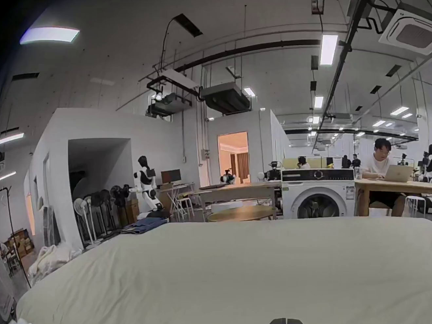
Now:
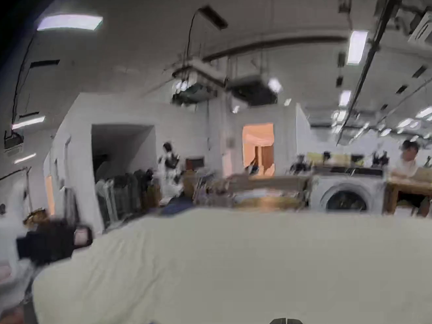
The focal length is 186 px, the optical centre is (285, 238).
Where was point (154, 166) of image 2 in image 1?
[131, 181]
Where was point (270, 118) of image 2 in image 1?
[244, 126]
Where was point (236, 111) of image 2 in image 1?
[211, 120]
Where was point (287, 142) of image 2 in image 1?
[262, 150]
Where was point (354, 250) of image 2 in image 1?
[316, 256]
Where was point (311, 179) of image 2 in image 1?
[281, 185]
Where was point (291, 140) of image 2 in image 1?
[267, 147]
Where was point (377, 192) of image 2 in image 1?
[348, 193]
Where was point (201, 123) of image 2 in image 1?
[176, 134]
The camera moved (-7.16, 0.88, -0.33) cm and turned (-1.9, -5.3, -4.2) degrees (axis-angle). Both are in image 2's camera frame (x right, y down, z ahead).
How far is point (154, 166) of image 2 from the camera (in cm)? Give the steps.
In image 1: (131, 181)
Lens distortion: too large to triangulate
Estimated depth ~ 393.2 cm
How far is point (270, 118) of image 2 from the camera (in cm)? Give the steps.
In image 1: (244, 126)
Lens distortion: too large to triangulate
Estimated depth ~ 551.8 cm
